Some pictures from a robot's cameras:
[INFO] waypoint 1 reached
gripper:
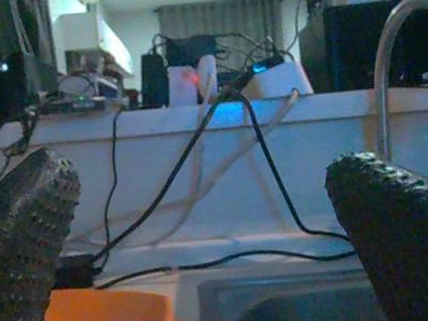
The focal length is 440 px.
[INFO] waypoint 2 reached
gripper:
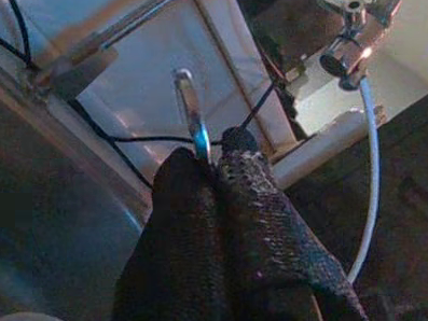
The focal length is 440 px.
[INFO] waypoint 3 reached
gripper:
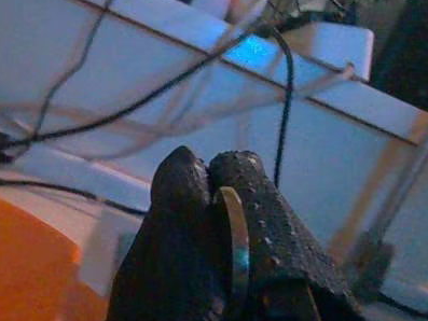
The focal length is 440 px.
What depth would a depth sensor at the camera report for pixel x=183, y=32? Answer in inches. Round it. 17 inches.
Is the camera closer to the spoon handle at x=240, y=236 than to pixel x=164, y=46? Yes.
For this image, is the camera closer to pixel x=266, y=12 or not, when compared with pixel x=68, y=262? No.
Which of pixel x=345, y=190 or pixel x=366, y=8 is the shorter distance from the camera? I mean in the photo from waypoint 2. Pixel x=366, y=8.
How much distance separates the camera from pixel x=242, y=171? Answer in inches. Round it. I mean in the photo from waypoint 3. 3 inches.
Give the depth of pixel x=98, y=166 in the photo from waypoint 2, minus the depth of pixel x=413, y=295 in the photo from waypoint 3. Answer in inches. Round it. -4 inches.
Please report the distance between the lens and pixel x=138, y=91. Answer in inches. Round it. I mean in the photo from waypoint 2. 21 inches.
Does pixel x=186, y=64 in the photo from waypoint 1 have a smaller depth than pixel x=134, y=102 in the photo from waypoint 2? No.
